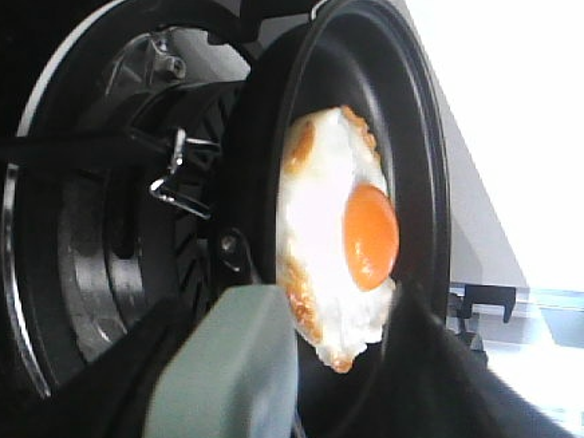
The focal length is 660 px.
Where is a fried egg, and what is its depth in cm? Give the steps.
Pixel: (336, 223)
Opposite edges: (337, 107), (337, 371)
Apparent size = 371 - 107 = 264 px
Physical size: about 9.7 cm
Depth = focal length * physical size / apparent size = 660 * 9.7 / 264 = 24.2 cm
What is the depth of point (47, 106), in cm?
19.3
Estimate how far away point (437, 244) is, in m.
0.303
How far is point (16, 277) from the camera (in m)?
0.190
